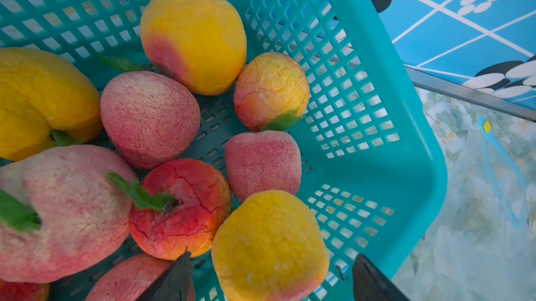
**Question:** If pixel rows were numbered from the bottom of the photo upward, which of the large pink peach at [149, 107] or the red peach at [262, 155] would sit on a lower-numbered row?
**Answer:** the red peach

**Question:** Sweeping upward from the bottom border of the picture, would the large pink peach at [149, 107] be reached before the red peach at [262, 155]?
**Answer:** no

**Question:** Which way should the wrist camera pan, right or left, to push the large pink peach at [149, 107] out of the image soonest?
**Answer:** right

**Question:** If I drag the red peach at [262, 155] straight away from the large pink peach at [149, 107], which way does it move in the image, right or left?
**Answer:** right

